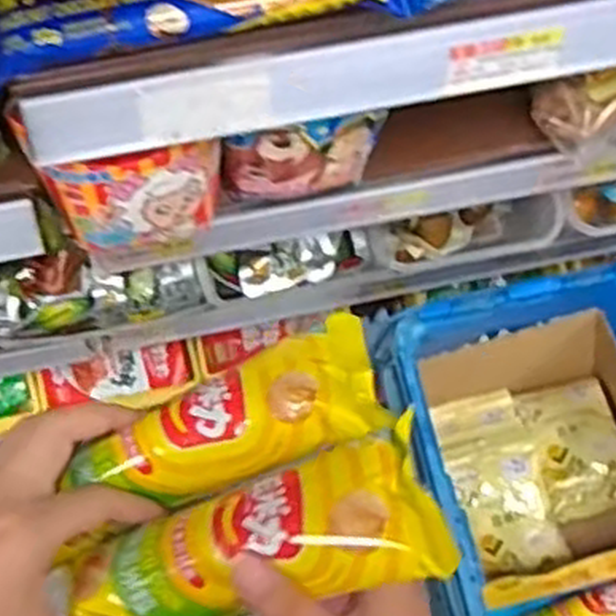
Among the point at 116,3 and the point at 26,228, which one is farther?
the point at 26,228

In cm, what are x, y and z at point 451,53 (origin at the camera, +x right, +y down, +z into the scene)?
(7.6, -13.6, 49.7)

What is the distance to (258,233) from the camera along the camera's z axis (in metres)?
0.650

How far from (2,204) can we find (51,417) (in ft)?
0.597

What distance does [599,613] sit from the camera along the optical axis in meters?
0.815

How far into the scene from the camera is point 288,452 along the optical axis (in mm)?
414

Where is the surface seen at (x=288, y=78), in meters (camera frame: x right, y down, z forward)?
(-0.011, -0.120, 0.479)

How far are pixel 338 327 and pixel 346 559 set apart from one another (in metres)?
0.129

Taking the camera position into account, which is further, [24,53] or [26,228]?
[26,228]

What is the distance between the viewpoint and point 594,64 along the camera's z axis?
0.528 metres

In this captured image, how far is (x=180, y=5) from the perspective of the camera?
433mm

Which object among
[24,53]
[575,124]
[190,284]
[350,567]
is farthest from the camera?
[190,284]

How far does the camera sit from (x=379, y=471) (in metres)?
0.378

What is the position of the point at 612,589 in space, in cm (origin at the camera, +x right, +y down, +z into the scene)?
(27.3, 25.4, 82.0)

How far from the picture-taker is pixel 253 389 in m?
0.421

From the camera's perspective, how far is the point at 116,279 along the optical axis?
2.304 feet

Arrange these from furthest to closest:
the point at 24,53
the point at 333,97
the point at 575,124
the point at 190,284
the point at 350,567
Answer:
the point at 190,284
the point at 575,124
the point at 333,97
the point at 24,53
the point at 350,567

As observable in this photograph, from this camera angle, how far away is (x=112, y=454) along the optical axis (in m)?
0.427

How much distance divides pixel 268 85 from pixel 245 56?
0.077 feet

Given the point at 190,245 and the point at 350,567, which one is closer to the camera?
the point at 350,567

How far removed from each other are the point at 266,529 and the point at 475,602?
1.296 ft

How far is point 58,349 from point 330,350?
446mm

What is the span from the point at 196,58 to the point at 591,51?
8.81 inches
